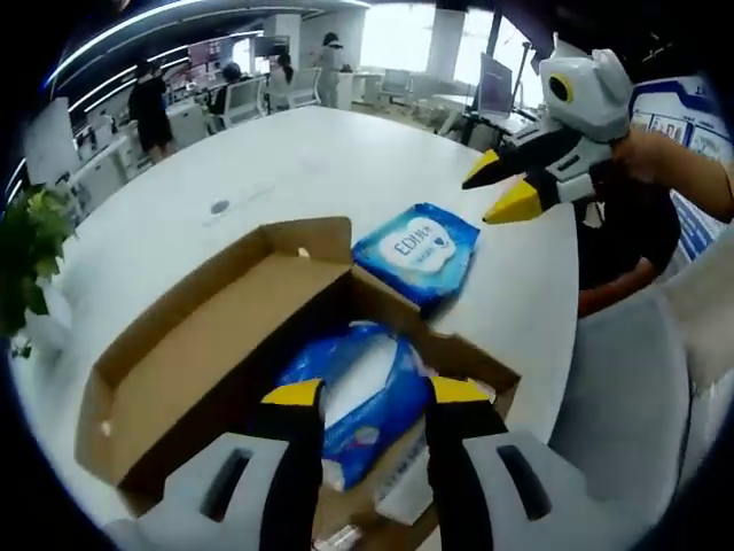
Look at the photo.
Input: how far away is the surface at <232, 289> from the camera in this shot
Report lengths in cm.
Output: 23.2
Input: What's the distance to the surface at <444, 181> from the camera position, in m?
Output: 0.480
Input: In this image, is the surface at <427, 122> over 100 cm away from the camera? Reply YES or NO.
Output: YES
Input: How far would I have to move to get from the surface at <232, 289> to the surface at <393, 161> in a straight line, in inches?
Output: 17.7
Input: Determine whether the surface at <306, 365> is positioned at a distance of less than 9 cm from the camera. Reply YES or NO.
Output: NO
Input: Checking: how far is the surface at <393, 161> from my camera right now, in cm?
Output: 52.4
